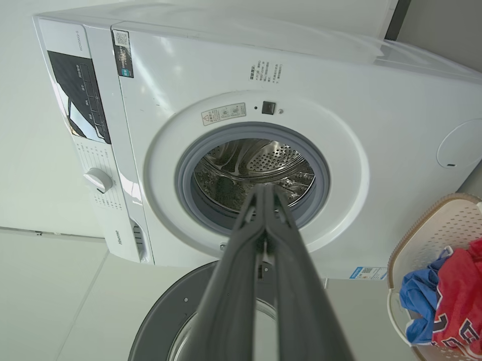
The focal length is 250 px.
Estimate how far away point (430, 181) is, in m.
0.531
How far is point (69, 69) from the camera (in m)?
0.385
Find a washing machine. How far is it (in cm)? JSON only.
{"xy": [220, 99], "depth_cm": 42.5}
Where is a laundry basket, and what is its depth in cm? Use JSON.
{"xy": [463, 218], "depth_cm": 47.4}
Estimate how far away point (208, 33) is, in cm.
38.6
